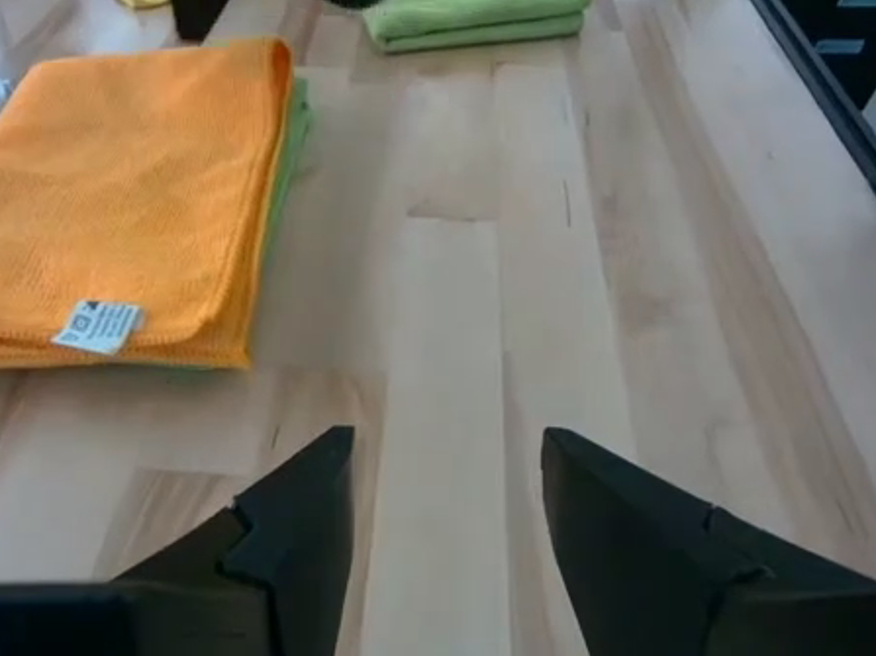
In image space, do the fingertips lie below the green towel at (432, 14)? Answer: yes
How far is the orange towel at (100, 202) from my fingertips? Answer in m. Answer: 0.224 m
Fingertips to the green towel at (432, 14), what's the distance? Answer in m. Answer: 0.362 m
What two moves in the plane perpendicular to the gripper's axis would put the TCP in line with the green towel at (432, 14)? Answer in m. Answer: 0.014 m right and 0.113 m up
